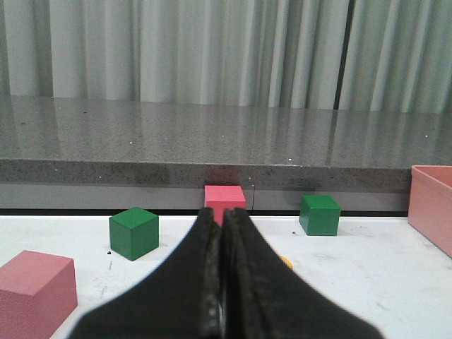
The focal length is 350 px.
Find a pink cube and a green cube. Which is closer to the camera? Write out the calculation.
Pink cube: at (38, 292), depth ≈ 31.5 cm
Green cube: at (134, 227), depth ≈ 45.2 cm
Comparison: 31.5 < 45.2
Answer: pink cube
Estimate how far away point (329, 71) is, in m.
1.184
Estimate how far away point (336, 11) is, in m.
1.127
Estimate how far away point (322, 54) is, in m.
1.175
